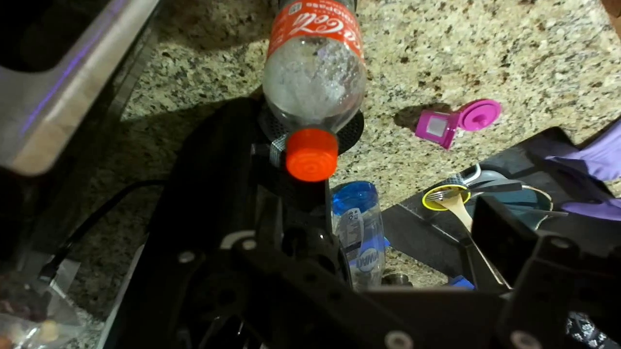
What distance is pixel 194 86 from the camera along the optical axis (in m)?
0.44

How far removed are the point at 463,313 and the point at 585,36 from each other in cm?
42.6

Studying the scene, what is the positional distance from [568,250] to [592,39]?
38.7cm

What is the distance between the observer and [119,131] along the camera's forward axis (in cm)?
49.3

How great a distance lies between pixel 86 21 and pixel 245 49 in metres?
0.27

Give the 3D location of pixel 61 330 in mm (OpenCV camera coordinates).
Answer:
(-98, 61, 139)

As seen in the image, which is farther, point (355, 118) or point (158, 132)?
point (158, 132)

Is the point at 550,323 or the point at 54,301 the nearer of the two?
the point at 550,323

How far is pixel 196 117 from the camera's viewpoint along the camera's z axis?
47.4 centimetres

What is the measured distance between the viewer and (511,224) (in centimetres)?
13.2

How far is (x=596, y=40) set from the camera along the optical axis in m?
0.38

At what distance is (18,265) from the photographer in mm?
139

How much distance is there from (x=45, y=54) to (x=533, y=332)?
6.52 inches

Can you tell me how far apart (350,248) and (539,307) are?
17.96 inches

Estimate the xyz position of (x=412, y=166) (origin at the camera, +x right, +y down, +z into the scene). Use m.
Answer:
(0.156, -0.014, 0.560)

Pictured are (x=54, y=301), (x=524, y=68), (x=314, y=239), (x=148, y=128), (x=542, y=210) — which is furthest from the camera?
(x=542, y=210)

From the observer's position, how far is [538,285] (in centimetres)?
8.9

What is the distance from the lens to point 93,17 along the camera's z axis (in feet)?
0.47

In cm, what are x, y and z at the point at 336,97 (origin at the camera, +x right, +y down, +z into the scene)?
(1.5, -4.9, 22.3)

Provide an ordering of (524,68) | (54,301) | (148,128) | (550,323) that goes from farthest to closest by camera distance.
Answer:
(148,128)
(524,68)
(54,301)
(550,323)

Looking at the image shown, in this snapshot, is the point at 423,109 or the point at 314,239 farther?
the point at 423,109

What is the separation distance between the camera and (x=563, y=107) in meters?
0.46

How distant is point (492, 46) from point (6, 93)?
421 millimetres
